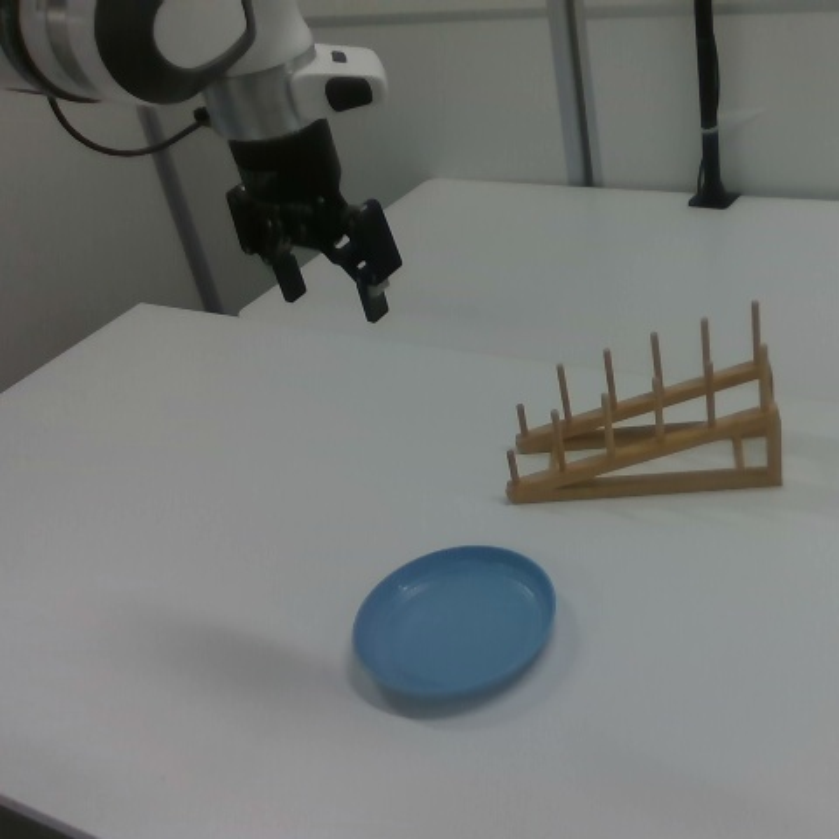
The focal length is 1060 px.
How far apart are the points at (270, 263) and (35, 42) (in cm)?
26.6
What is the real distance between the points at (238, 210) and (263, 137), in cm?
12.3
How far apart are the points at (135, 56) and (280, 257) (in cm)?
26.9
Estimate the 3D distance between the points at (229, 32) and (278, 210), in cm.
18.5
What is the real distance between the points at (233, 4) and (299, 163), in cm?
13.2
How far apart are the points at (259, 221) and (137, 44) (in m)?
0.256
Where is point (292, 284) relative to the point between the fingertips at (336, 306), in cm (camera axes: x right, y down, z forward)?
-4.0, -2.1, 1.1
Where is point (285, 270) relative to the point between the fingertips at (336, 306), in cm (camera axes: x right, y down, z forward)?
-4.3, -3.1, 0.0
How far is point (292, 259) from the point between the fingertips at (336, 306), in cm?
5.6
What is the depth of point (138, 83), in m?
0.646
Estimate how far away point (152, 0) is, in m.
0.626
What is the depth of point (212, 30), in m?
0.661
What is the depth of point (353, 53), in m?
0.787
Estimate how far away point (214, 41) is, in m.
0.664
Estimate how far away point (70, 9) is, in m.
0.629
